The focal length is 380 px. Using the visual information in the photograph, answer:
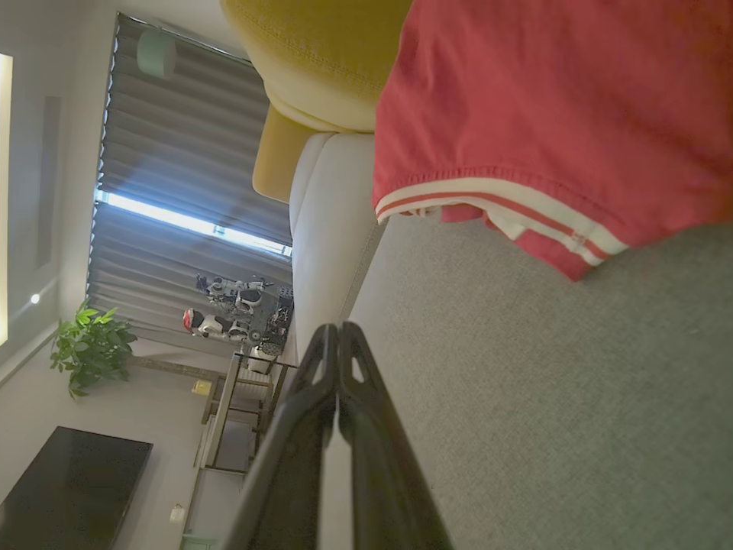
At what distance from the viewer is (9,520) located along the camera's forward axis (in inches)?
73.50

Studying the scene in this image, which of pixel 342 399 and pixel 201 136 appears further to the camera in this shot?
pixel 201 136

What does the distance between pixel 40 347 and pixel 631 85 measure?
179.53 inches

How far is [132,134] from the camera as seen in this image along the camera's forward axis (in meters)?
3.344

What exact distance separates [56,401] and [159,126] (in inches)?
100.47

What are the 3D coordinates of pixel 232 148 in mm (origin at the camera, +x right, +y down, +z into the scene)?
(-1275, -1201, 3571)

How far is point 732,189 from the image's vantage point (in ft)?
0.374

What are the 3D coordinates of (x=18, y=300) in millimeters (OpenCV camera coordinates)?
(-3101, 215, 3032)

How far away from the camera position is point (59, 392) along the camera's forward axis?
2849 mm

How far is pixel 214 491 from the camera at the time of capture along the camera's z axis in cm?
230.0

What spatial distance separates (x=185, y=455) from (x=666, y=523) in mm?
3307

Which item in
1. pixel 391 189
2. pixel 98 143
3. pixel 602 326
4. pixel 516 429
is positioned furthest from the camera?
pixel 98 143

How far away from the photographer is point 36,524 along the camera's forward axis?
190.7 cm

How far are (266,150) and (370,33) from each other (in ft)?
8.067

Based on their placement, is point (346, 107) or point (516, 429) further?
point (346, 107)

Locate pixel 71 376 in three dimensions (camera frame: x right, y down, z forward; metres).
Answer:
(-2.484, 0.844, 2.877)

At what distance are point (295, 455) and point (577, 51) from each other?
0.520 feet

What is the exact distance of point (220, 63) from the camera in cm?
332.7

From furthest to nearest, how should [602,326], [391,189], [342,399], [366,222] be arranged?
[366,222], [391,189], [602,326], [342,399]

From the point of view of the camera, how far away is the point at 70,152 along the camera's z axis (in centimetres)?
320.4

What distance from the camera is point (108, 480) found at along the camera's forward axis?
7.570ft

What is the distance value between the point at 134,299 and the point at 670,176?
14.656 ft

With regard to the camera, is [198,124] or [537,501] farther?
[198,124]
